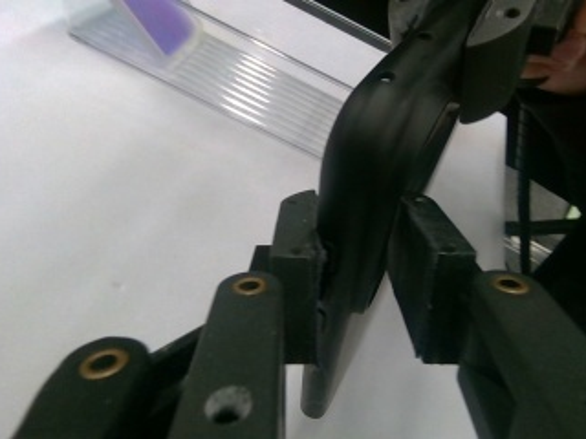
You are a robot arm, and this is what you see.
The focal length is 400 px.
Q: Compare the depth of point (x=176, y=216) and point (x=488, y=163); which is closer to the camera?
A: It looks like point (x=176, y=216) is nearer.
Q: Camera-to-point (x=112, y=178) range?
A: 26.3 cm, roughly.
Q: Work out how far point (x=420, y=377) is from the camera's viewpoint.
A: Its depth is about 24.4 cm.
Q: Point (x=462, y=143) vs point (x=134, y=295), which is nearer the lens?
A: Point (x=134, y=295) is nearer.
Q: how far is it point (x=436, y=383) to point (x=462, y=143)
A: approx 26.5 cm
Q: From point (x=176, y=216), how far is point (x=134, y=295)?
A: 5.9 cm or so.
Q: How far into the scene is point (x=436, y=383), counting from the camera?
A: Estimated at 24.5 cm.
